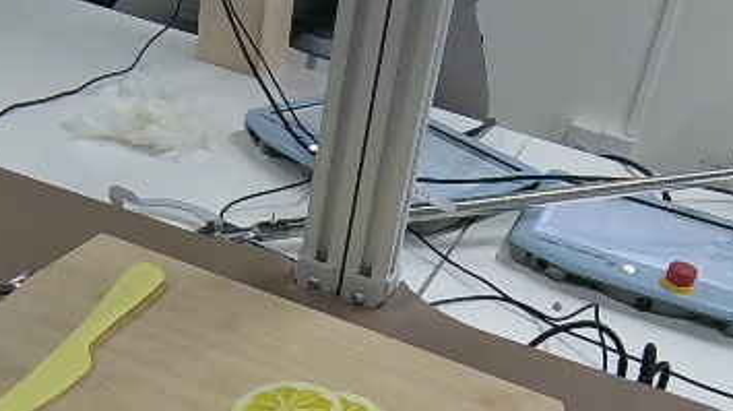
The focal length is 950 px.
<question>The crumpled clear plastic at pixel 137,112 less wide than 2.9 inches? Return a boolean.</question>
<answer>false</answer>
